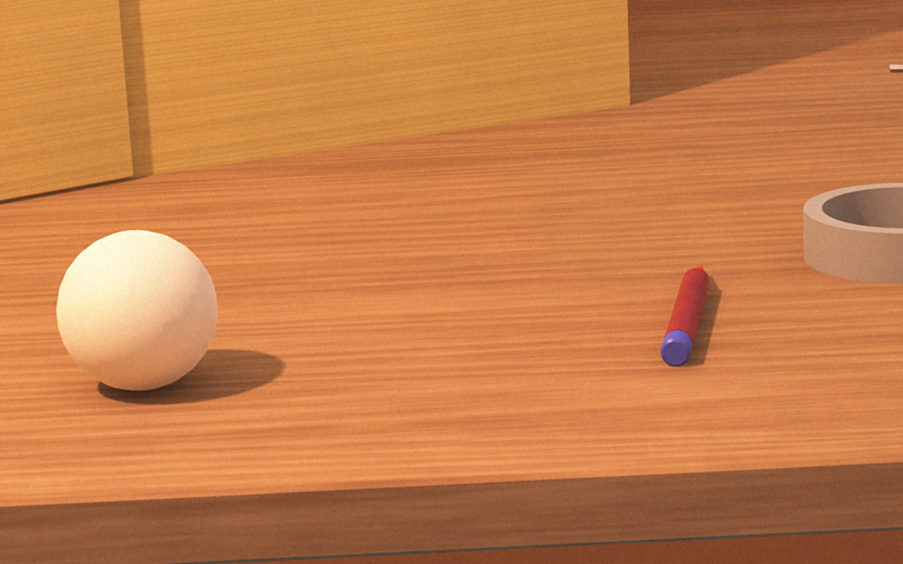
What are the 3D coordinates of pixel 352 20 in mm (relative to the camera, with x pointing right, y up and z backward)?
(-57, 151, -1460)

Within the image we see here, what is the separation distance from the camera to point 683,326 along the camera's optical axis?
1073 mm

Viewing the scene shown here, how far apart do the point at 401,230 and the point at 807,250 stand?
8.51 inches

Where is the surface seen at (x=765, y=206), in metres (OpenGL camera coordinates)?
(0.161, 0.039, -1.303)

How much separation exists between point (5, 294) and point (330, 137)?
0.310 meters

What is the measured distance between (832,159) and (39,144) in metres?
0.434

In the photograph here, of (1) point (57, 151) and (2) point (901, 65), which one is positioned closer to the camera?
(1) point (57, 151)

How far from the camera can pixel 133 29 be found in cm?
140.7

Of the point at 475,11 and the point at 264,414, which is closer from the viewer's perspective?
the point at 264,414

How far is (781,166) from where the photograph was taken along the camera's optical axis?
138.5 cm

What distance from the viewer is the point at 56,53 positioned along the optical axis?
1379mm

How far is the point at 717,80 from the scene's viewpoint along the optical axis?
5.278 ft

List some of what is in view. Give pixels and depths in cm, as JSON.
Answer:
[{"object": "ball", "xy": [137, 310], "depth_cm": 102.5}]

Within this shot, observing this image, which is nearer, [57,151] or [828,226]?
[828,226]

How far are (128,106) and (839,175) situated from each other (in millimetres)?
395

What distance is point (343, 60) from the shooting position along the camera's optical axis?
1.463 m

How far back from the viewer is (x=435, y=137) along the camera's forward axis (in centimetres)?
148.9

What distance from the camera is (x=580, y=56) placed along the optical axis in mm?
1526
